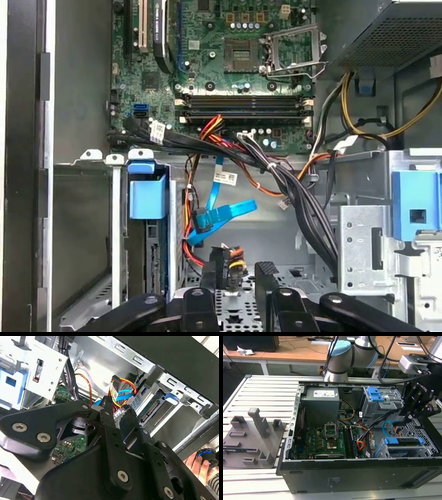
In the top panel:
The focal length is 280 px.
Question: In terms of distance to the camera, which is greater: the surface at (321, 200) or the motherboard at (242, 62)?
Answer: motherboard at (242, 62)

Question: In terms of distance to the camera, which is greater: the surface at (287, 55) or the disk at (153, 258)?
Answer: surface at (287, 55)

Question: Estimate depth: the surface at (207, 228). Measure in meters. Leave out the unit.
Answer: 0.231

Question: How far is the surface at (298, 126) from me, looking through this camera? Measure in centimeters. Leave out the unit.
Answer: 33.1

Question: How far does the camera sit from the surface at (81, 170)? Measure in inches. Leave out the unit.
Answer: 10.3

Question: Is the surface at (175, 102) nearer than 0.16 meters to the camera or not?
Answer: Nope

